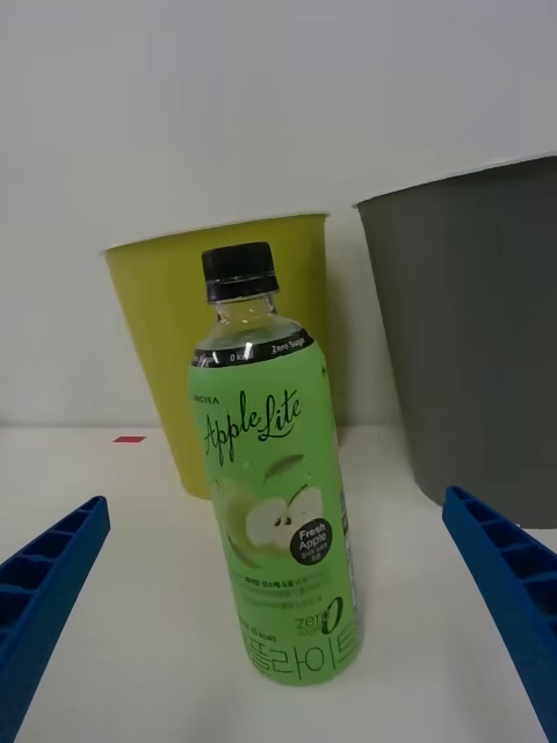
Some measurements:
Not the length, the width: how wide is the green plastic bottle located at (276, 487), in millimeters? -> 59 millimeters
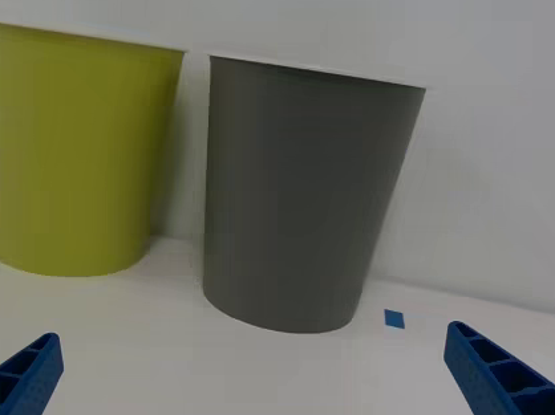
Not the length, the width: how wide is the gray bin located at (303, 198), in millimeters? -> 164 millimeters
